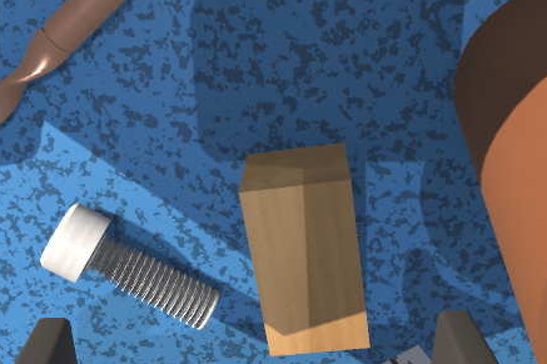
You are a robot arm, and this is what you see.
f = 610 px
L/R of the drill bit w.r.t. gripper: left
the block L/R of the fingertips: right
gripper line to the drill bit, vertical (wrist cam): up: 2.0 inches
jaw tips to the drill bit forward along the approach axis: 1.8 inches
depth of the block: 5.7 inches
